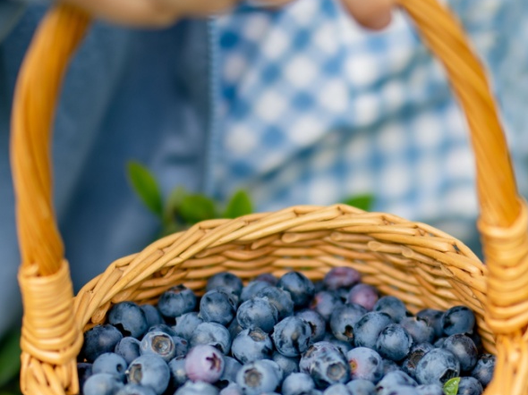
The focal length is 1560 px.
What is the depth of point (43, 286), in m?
0.54
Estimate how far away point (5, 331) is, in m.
0.72
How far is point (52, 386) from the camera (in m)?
0.54
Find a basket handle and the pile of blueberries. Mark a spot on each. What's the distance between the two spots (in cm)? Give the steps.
Basket handle: at (37, 173), depth ≈ 51.5 cm
Pile of blueberries: at (275, 380), depth ≈ 56.0 cm
Difference across the image ≈ 10.5 cm
Depth difference = 56.0 − 51.5 = 4.5 cm
Distance = √(difference across the image² + depth difference²) = √(10.5² + 4.5²) = 11.4 cm
